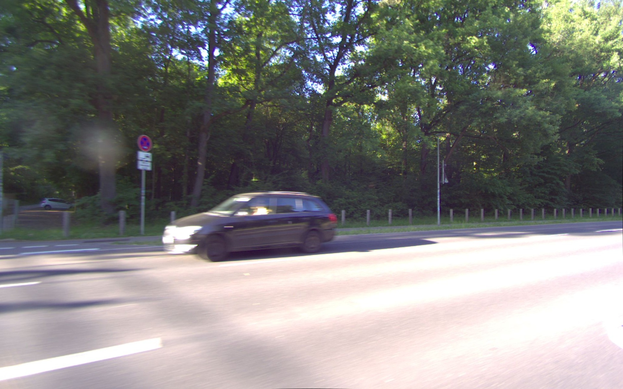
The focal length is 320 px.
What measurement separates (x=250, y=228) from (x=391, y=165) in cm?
3967

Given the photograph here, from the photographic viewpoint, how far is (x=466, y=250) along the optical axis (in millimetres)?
8621

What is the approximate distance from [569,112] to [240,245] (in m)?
35.0

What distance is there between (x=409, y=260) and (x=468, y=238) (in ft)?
15.9

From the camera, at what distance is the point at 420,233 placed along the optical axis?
11.7 metres

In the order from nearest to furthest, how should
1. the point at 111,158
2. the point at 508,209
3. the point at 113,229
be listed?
the point at 113,229
the point at 111,158
the point at 508,209

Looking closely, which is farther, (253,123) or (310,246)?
(253,123)

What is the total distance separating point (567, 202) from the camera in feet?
115

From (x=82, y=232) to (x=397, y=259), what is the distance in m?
11.0

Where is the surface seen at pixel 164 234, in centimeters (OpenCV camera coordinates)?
(-545, 132, 1168)

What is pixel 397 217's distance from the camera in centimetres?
1998

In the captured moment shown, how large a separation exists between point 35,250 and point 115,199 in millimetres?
7417

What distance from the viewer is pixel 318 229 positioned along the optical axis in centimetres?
822

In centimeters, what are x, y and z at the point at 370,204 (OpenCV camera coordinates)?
(361, 45, 2048)

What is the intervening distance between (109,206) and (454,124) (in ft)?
58.6

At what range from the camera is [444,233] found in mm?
11939

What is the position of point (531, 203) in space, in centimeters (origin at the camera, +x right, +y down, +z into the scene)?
(1962, 53, 2887)

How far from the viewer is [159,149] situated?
651 inches

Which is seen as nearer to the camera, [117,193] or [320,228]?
[320,228]

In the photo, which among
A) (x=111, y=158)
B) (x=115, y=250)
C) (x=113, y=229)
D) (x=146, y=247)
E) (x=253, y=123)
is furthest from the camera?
(x=253, y=123)

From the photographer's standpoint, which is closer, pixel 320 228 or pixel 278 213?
pixel 278 213

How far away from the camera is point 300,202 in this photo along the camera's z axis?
852cm

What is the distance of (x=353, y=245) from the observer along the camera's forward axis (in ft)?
29.5
